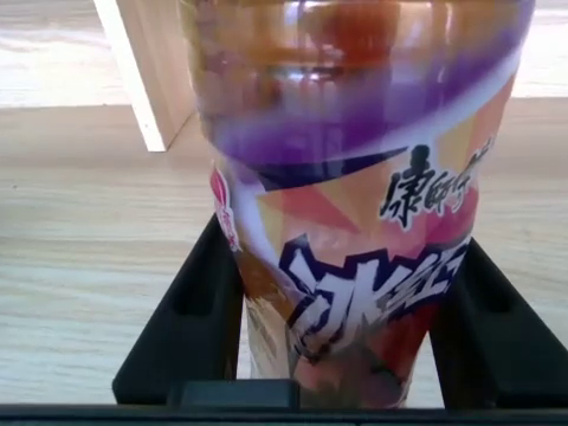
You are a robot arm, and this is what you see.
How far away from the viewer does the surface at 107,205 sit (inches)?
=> 11.6in
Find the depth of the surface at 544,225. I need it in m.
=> 0.230m
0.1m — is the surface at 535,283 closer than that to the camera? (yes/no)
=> no
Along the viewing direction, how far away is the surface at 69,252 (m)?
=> 0.261m
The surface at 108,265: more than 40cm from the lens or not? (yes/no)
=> no
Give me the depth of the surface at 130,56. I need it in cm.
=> 29.6cm
